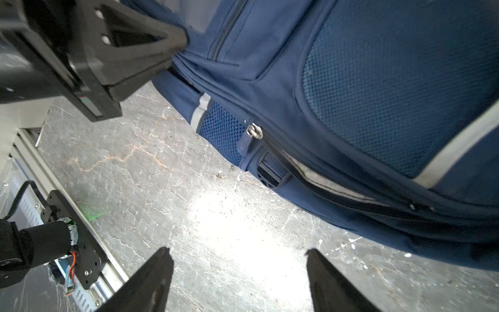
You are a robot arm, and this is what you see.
- Sweeping your eyes across from the right edge, would the navy backpack at pixel (342, 96) be seen before or after the midpoint?
= before
- To centre the navy backpack at pixel (342, 96), which direction would be productive to pan, left or right?
= right
- After mirroring the image left-to-right, is the white reflective strip at pixel (437, 169) on the right or left side?
= left
